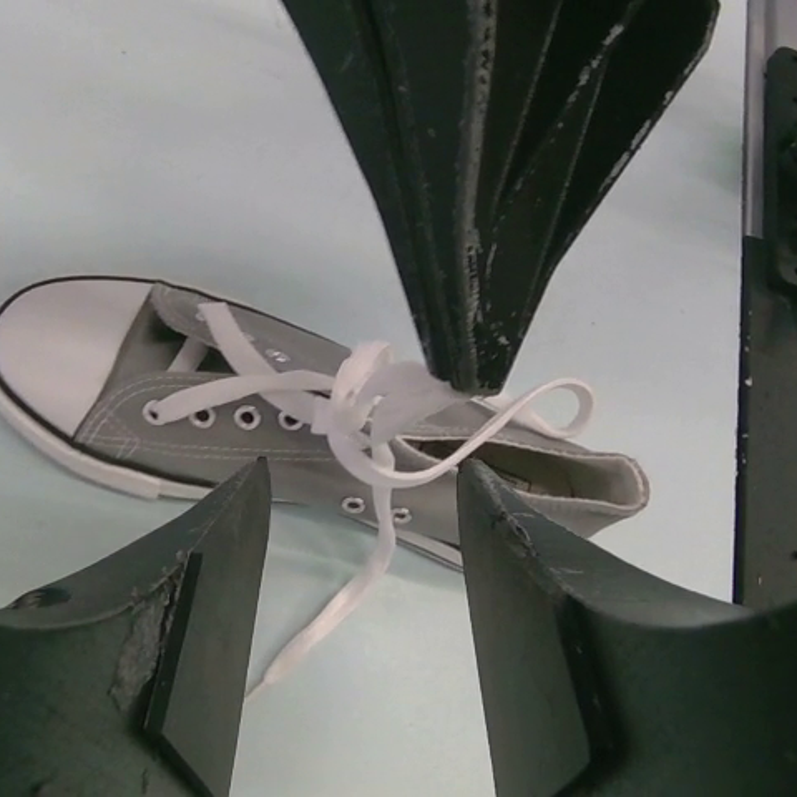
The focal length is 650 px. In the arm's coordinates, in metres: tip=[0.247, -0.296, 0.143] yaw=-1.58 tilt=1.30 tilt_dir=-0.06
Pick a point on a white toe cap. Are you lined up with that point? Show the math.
White toe cap: pixel (55, 339)
Spot straight below the gripper: (312, 573)
Offset right in the picture ≈ -0.103 m
Offset up in the picture ≈ 0.075 m
Picture right, in the arm's axes = (cos(yaw), sin(yaw)) = (cos(-1.58), sin(-1.58)) = (-0.009, -1.000)
Picture up, in the arm's axes = (-sin(yaw), cos(yaw)) = (1.000, -0.009)
Move = offset right × picture right + offset up × picture up = -0.103 × (-0.009, -1.000) + 0.075 × (1.000, -0.009) = (0.076, 0.102) m
Goal = tip + move = (0.247, -0.296) + (0.076, 0.102) = (0.323, -0.194) m
Distance to move = √(0.076² + 0.102²) = 0.127 m
Lined up (within 0.02 m)? 0.127 ≥ 0.02, so no
